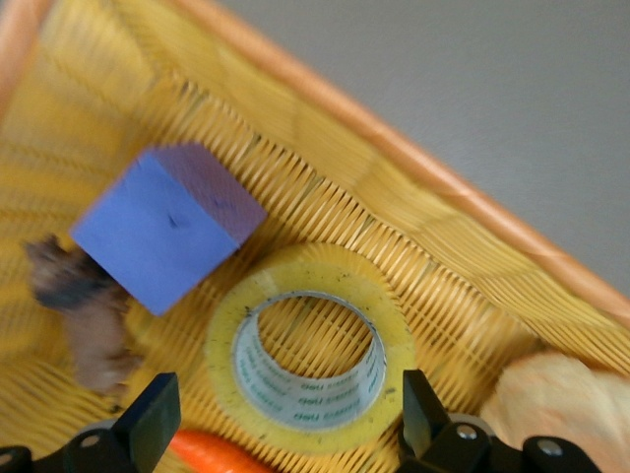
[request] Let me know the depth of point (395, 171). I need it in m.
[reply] 0.167 metres
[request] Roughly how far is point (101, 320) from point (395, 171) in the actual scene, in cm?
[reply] 17.2 centimetres
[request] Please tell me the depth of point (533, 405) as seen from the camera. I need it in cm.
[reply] 19.9 centimetres
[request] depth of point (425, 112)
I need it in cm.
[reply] 22.0 centimetres
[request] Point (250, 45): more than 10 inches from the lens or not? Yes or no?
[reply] no
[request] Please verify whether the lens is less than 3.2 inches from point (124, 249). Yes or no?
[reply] no
